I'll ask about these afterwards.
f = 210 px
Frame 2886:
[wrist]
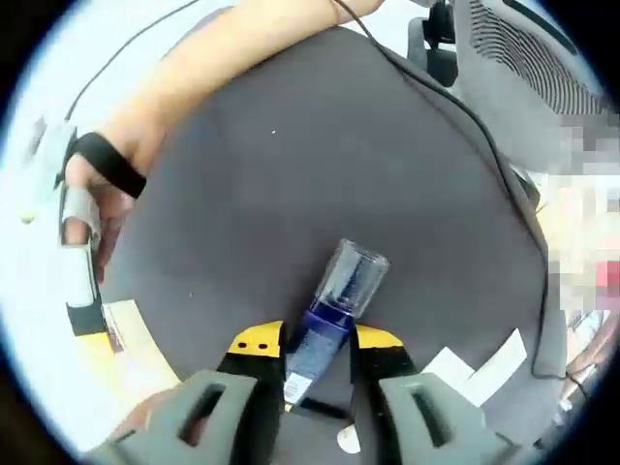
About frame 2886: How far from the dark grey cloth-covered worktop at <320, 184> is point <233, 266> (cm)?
8 centimeters

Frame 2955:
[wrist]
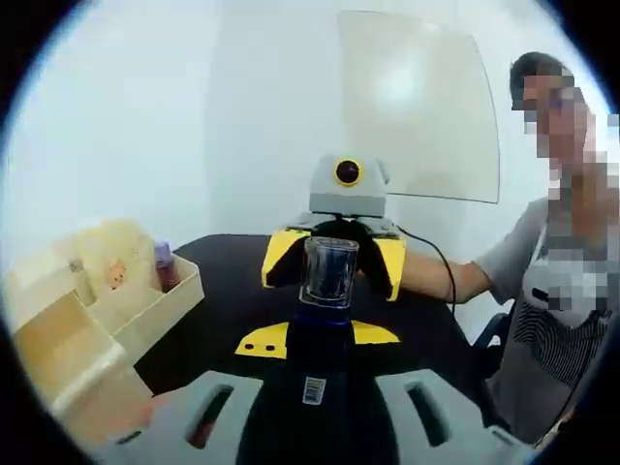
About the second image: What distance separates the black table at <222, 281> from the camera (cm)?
38 centimeters

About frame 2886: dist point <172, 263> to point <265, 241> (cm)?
11 centimeters

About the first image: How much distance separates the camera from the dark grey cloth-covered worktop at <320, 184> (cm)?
12 centimeters

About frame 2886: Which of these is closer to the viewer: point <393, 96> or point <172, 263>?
Point <393, 96>

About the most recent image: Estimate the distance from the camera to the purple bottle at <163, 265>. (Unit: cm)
25 centimeters

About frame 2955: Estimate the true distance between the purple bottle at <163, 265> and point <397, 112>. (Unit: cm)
71 centimeters

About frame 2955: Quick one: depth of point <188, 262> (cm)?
30 centimeters

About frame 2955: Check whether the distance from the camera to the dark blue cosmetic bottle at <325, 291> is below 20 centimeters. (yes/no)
Yes

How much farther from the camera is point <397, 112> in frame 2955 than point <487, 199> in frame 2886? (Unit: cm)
44 centimeters

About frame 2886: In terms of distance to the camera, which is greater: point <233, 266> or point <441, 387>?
Point <233, 266>

